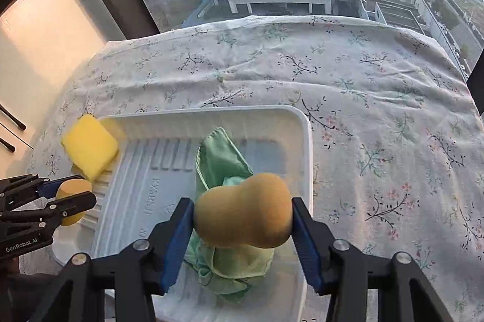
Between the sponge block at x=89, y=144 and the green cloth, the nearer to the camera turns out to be the green cloth.
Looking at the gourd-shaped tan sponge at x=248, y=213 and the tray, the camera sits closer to the gourd-shaped tan sponge.
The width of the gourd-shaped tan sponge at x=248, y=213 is 3.2 cm.
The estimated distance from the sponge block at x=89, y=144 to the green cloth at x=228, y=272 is 21.7 cm.
